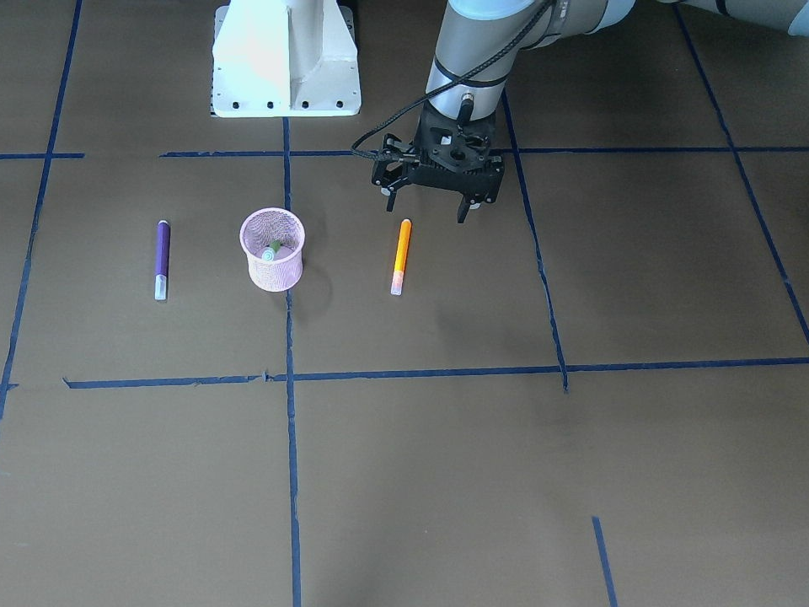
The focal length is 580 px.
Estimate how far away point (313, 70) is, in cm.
105.1
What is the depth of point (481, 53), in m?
0.521
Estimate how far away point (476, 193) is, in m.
0.705
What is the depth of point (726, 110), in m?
1.079
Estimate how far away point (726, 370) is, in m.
0.873
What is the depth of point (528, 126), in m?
1.051
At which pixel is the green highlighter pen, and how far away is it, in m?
(275, 245), 0.894 m
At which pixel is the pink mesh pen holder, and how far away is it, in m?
(273, 238), 0.901 m
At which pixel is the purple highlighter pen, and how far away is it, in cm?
(163, 256), 89.6 cm
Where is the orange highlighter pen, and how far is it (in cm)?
(404, 235), 93.1 cm
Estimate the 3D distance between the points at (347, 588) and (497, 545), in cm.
20.2
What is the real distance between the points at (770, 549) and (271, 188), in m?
0.874
